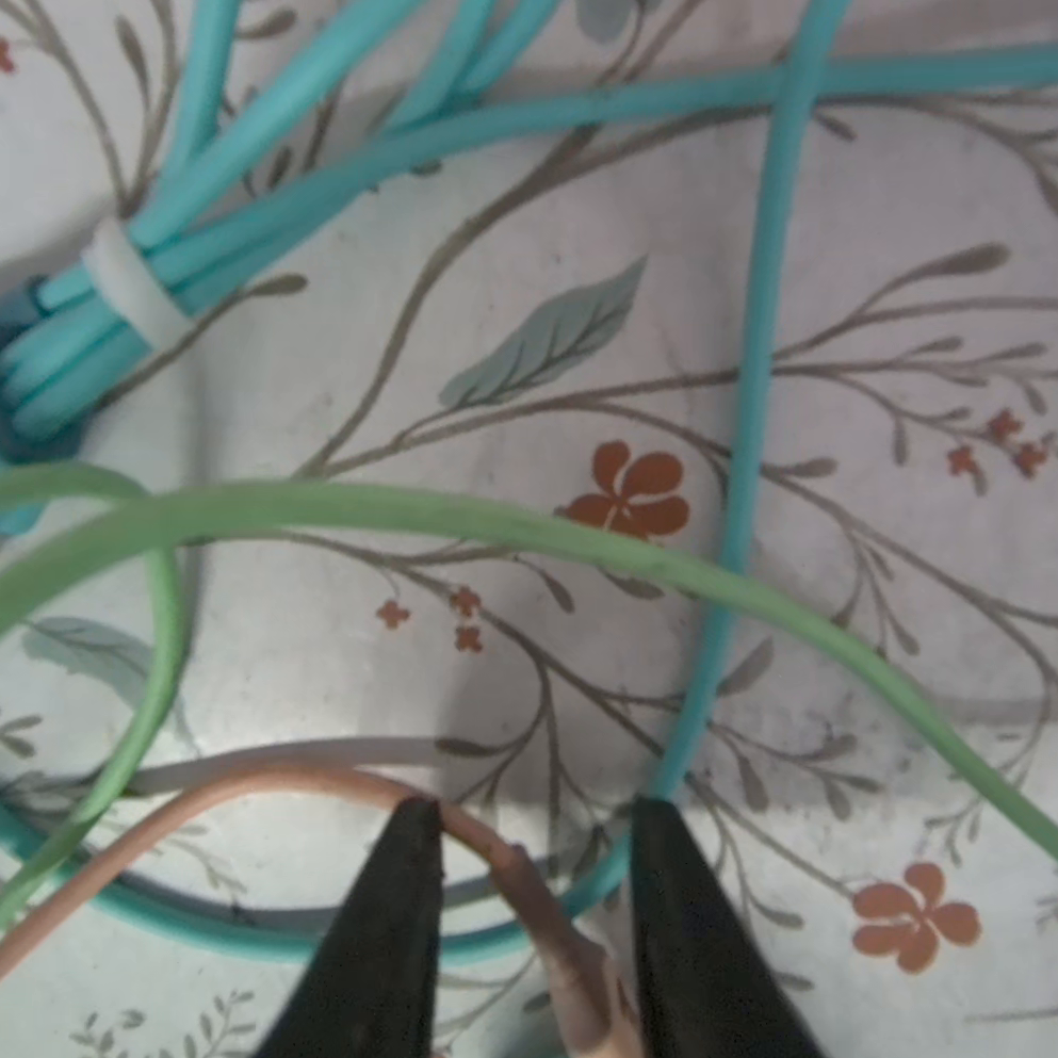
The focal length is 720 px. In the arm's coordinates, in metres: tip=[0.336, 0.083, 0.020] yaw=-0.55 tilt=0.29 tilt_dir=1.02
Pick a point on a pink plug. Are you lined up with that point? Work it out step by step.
Pink plug: pixel (568, 951)
Spot straight below the gripper: (541, 795)
Error right in the image: about 0.004 m
Error up in the image: about -0.013 m
Image right, in the arm's axes = (cos(yaw), sin(yaw)) = (cos(-0.55), sin(-0.55)) = (0.853, -0.523)
Image up, in the arm's axes = (-sin(yaw), cos(yaw)) = (0.523, 0.853)
Move = error right * image right + error up * image up = 0.004 * (0.853, -0.523) + (-0.013) * (0.523, 0.853) = (-0.003, -0.013) m
New position = tip + move = (0.336, 0.083) + (-0.003, -0.013) = (0.333, 0.070) m
Length of the move = sqrt((-0.003)^2 + (-0.013)^2) = 0.013 m
Lined up (within 0.02 m)? 0.013 < 0.02, so yes
